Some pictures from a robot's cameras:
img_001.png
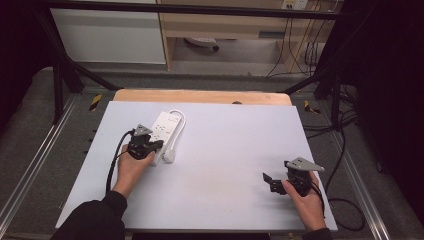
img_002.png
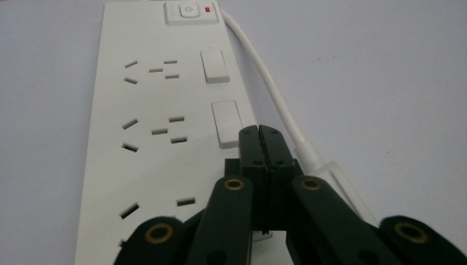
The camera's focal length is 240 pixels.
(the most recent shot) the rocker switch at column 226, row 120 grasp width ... 1.3 cm
